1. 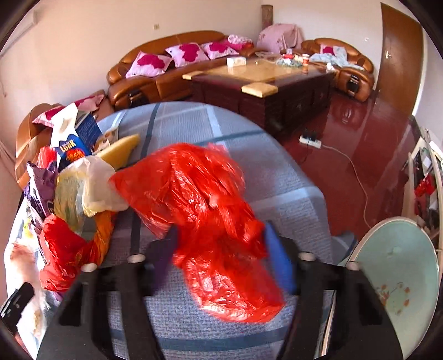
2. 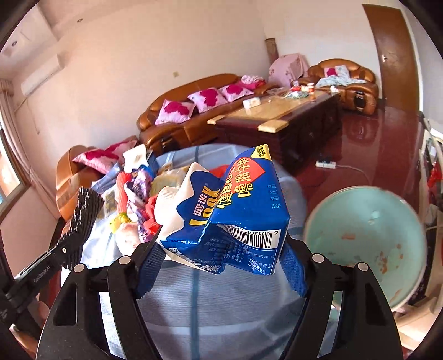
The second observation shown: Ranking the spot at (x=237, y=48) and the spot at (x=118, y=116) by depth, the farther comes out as the spot at (x=237, y=48).
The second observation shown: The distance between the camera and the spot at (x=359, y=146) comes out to 47.7 inches.
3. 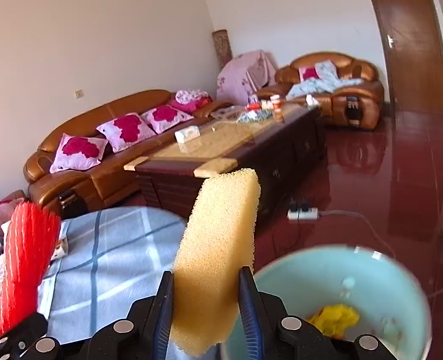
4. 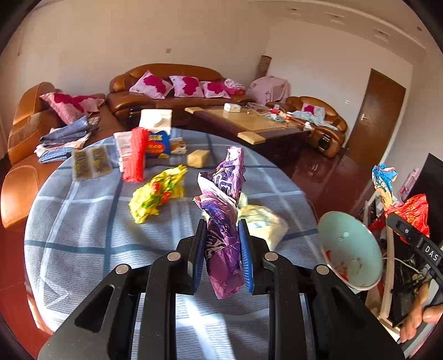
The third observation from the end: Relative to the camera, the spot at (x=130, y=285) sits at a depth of 2.3 inches.
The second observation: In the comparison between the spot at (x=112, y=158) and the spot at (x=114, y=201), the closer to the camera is the spot at (x=114, y=201).
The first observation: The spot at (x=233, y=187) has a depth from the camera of 4.8 inches.
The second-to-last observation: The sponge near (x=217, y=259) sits 4.2 inches from the camera.
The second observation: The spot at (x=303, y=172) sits 47.4 inches from the camera.
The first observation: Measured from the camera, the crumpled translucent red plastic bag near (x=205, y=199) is 4.6 inches away.
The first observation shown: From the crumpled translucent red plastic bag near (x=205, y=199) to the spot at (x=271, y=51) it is 136.9 inches.
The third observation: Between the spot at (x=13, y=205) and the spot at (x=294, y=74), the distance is 134.2 inches.
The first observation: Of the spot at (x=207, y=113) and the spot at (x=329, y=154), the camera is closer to the spot at (x=207, y=113).
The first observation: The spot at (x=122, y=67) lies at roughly 61.7 inches from the camera.
